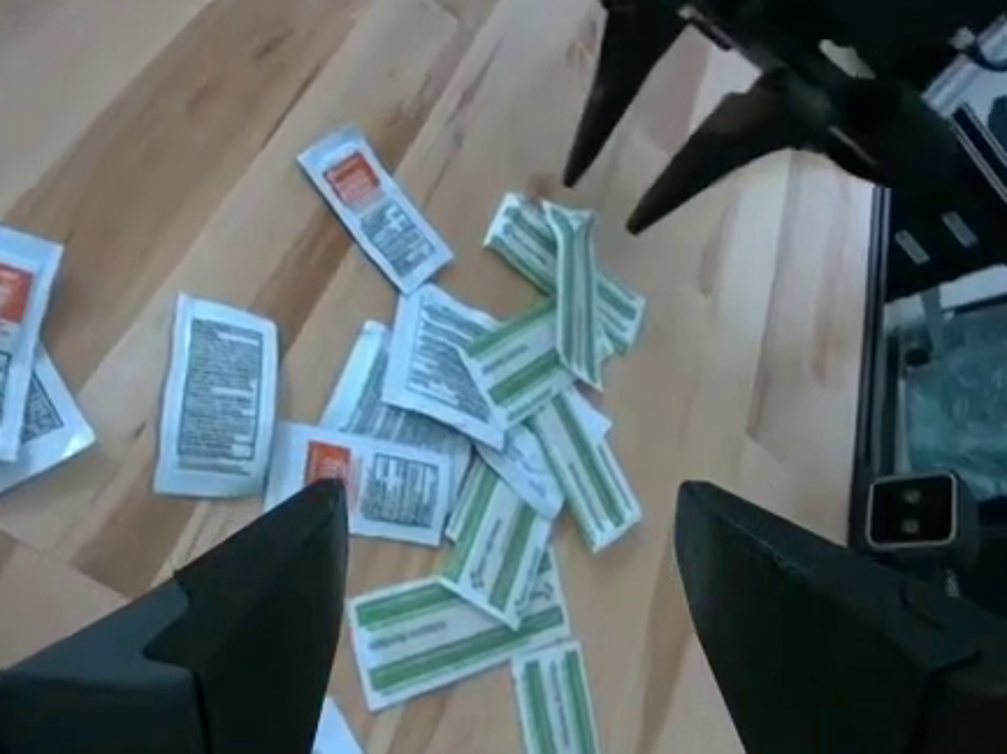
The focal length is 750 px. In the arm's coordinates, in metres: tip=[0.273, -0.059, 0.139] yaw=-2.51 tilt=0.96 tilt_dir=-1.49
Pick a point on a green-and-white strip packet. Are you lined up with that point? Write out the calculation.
Green-and-white strip packet: at (430, 641)
Where the gripper would land, going straight down: (198, 616)
Offset right in the picture ≈ 0.077 m
Offset up in the picture ≈ -0.002 m
Picture right, in the arm's axes = (cos(yaw), sin(yaw)) = (cos(-2.51), sin(-2.51)) = (-0.807, -0.590)
Picture up, in the arm's axes = (-sin(yaw), cos(yaw)) = (0.590, -0.807)
Move = offset right × picture right + offset up × picture up = 0.077 × (-0.807, -0.590) + (-0.002) × (0.590, -0.807) = (-0.063, -0.044) m
Target = tip + move = (0.273, -0.059) + (-0.063, -0.044) = (0.210, -0.103) m
Length of the move = √((-0.063)² + (-0.044)²) = 0.077 m
Lined up (within 0.02 m)? 0.077 ≥ 0.02, so no
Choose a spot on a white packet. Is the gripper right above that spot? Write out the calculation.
White packet: at (219, 416)
Where the gripper would land, going straight down: (198, 616)
Offset right in the picture ≈ -0.004 m
Offset up in the picture ≈ 0.057 m
Picture right, in the arm's axes = (cos(yaw), sin(yaw)) = (cos(-2.51), sin(-2.51)) = (-0.807, -0.590)
Picture up, in the arm's axes = (-sin(yaw), cos(yaw)) = (0.590, -0.807)
Move = offset right × picture right + offset up × picture up = -0.004 × (-0.807, -0.590) + 0.057 × (0.590, -0.807) = (0.037, -0.044) m
Target = tip + move = (0.273, -0.059) + (0.037, -0.044) = (0.310, -0.103) m
Length of the move = √(0.037² + (-0.044)²) = 0.057 m
Lined up (within 0.02 m)? 0.057 ≥ 0.02, so no
